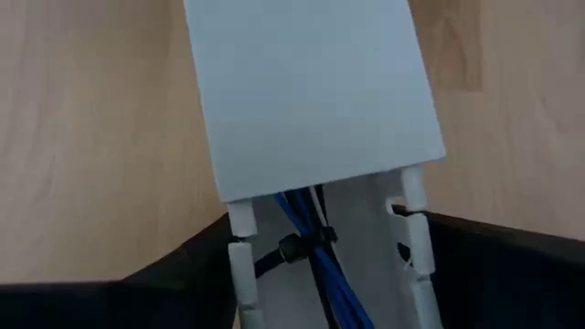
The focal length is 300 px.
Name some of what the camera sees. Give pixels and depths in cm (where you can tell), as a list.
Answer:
- black ziptie [292, 247]
- flat grey-white cover [311, 91]: 7.4 cm
- cables [320, 274]

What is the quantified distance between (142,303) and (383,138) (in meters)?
0.060

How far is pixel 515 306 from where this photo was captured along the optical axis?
5.8 centimetres

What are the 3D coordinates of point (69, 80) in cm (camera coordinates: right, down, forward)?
(-8.4, -3.2, 10.8)

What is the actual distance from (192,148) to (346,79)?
0.202 ft

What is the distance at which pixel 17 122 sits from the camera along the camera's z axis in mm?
106

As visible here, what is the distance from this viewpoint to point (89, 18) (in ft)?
0.365

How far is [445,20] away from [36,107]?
15.7 centimetres

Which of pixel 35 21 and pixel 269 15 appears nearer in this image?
pixel 269 15

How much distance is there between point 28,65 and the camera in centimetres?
10.9

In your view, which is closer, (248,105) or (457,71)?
(248,105)

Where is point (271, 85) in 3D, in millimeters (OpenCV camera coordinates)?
(-6, -20, 74)

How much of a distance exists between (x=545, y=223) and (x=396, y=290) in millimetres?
58

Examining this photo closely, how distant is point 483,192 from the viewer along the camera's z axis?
105mm

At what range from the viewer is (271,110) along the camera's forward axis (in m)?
0.073

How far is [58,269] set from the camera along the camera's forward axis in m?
0.101

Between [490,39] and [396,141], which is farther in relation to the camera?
[490,39]

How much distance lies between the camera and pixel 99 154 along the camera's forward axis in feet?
0.346
